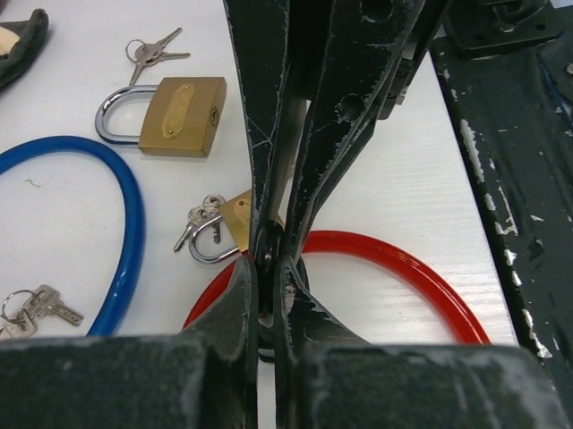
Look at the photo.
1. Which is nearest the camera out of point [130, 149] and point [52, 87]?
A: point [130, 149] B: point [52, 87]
A
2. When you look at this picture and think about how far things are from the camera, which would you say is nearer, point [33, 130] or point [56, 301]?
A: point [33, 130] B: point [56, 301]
B
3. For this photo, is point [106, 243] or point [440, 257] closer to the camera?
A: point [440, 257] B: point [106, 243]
A
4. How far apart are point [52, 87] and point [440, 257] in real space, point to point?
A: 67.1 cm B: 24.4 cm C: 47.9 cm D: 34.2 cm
D
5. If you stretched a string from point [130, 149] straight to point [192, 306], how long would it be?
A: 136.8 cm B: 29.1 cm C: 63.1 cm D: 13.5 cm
D
